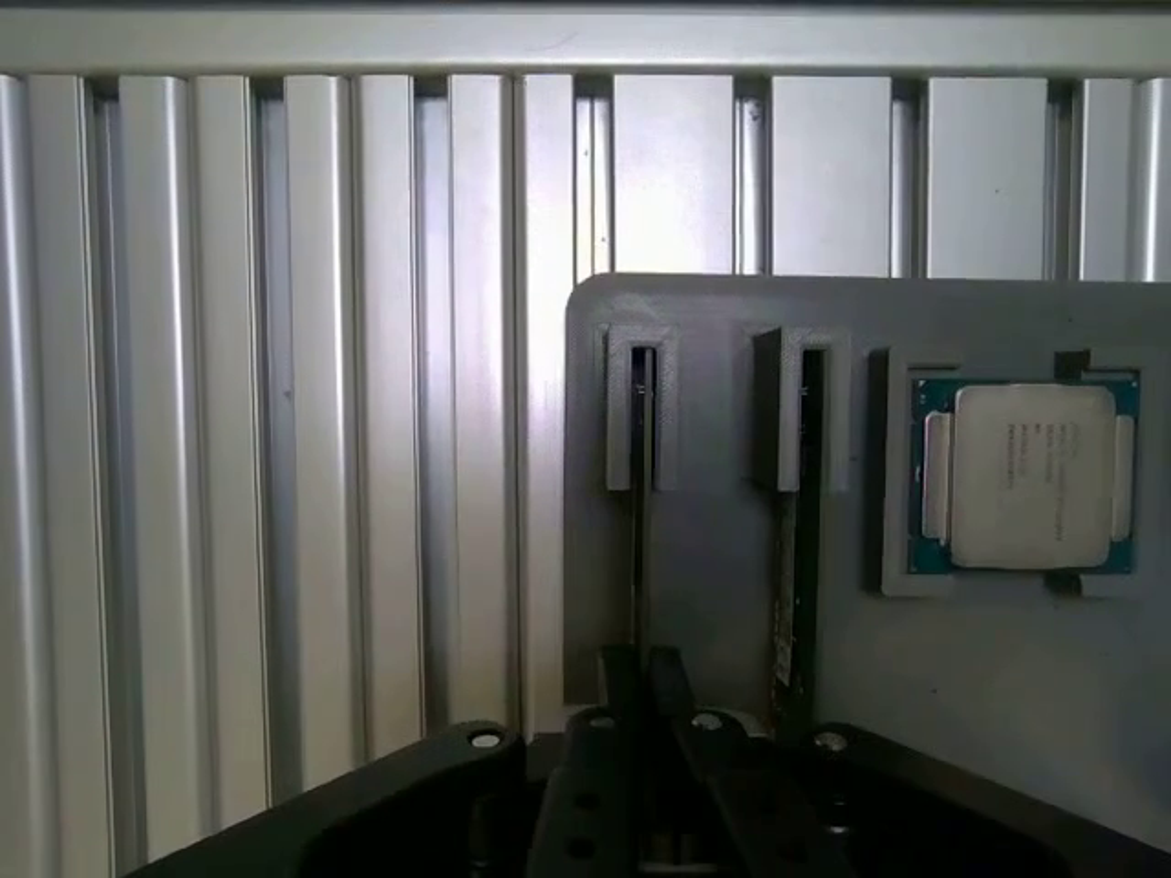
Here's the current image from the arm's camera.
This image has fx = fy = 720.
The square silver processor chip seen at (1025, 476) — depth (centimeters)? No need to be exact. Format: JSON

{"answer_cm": 16}

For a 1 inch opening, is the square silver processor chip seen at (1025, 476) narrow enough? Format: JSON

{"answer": false}

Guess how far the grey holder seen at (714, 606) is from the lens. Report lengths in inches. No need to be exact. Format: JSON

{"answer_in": 7}

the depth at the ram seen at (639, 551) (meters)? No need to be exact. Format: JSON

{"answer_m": 0.17}

